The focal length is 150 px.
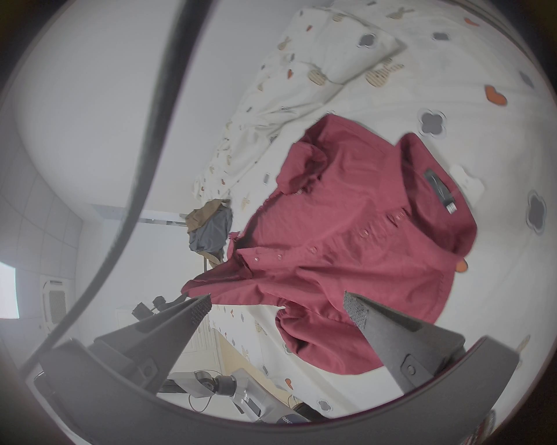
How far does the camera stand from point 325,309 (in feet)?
0.83

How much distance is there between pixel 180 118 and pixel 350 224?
4.006 feet

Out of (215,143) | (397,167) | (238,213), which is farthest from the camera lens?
(215,143)

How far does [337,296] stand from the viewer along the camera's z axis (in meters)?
0.24

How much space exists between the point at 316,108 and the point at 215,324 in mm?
1387

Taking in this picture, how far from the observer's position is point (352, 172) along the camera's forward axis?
241mm

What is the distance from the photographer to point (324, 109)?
1.019 feet

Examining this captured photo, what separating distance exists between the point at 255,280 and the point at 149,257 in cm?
337.1

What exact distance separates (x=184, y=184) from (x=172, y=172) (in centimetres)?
24.6

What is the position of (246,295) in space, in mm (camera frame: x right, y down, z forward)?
(-74, 168, 327)

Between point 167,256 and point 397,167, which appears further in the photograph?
point 167,256

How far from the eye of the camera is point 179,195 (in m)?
1.69

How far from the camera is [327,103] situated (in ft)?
0.99

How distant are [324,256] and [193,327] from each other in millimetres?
241

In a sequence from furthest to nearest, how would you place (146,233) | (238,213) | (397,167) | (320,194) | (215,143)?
(146,233), (215,143), (238,213), (320,194), (397,167)

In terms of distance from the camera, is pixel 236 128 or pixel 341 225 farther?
pixel 236 128

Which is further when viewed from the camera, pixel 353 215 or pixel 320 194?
pixel 320 194

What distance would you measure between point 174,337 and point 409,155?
0.30 meters

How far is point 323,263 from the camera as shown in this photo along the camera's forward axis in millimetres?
272

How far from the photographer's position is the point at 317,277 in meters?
0.27

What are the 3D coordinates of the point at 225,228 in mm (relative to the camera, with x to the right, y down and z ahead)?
(-280, 28, 780)

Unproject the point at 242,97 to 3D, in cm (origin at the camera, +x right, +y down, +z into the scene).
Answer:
(-20.4, -73.1, 70.4)

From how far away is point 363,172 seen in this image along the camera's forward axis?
0.22m
